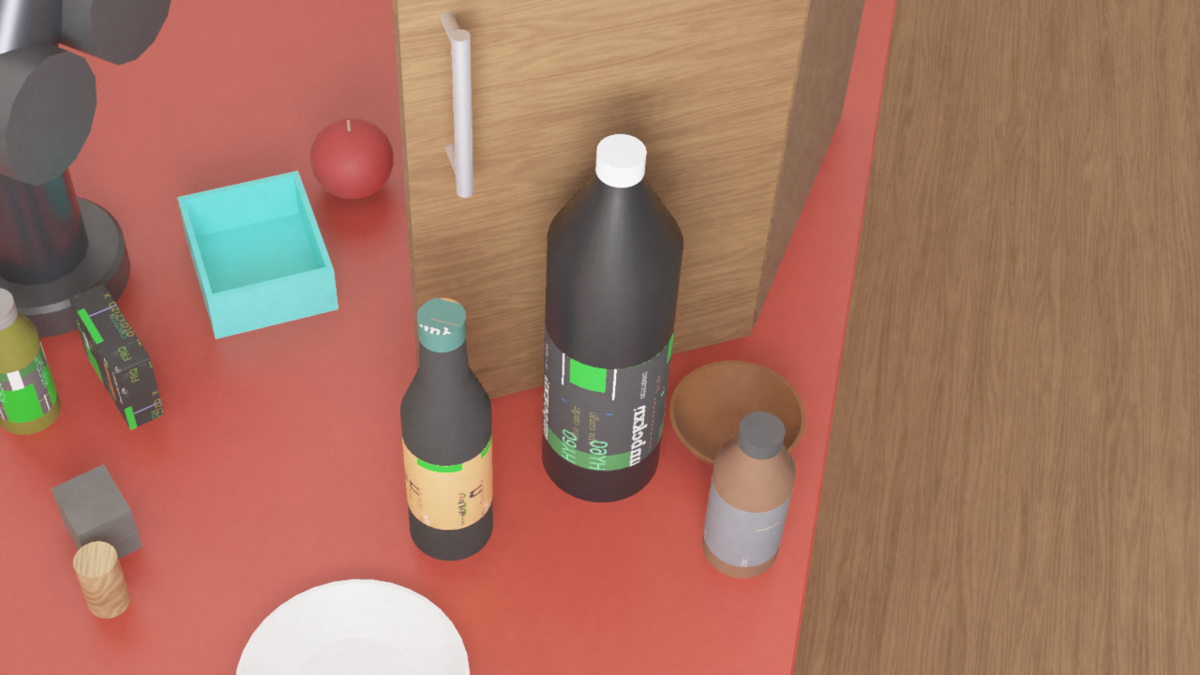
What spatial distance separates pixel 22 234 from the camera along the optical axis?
1253mm

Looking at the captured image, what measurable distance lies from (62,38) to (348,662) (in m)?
0.488

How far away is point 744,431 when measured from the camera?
43.36 inches

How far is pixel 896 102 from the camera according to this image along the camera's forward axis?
2.742 metres

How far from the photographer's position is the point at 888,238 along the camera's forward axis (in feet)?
8.340

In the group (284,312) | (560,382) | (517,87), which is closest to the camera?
(517,87)

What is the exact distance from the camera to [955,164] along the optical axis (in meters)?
2.653

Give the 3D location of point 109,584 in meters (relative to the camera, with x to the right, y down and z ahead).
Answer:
(-0.328, 0.165, 1.122)

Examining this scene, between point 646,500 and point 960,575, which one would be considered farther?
point 960,575

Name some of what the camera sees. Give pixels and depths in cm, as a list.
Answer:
- bottle (447, 441): 108.3 cm
- bowl (727, 400): 128.6 cm

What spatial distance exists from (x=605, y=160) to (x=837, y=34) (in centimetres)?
35.7

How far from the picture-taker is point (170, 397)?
1.273 meters

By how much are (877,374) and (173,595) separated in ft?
4.575

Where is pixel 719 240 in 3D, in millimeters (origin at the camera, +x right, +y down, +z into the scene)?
(88, -71, 1231)

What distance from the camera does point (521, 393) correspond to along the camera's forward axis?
4.233 feet

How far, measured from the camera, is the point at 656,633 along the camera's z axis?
1160 mm

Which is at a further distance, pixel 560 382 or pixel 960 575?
pixel 960 575

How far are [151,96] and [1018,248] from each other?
1.474 m
